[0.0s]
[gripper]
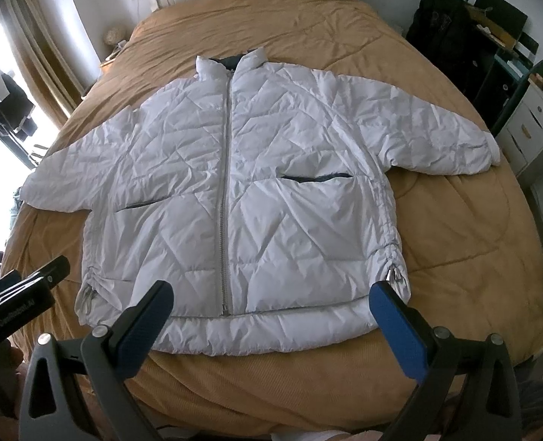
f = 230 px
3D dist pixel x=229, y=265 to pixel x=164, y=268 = 9 centimetres
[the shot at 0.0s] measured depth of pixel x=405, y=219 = 34 centimetres
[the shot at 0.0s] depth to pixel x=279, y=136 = 42 centimetres
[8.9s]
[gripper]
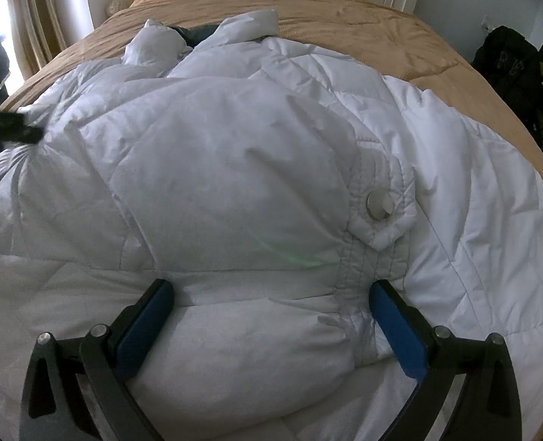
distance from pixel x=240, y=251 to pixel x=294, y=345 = 4 centimetres
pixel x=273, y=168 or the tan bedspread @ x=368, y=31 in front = pixel x=273, y=168
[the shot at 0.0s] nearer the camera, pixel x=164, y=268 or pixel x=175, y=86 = pixel x=164, y=268
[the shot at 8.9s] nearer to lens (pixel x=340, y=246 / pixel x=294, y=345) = pixel x=294, y=345
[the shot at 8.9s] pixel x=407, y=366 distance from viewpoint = 6 centimetres
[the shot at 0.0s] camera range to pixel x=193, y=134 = 44 centimetres
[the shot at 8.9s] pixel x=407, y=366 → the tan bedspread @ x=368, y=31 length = 58 centimetres
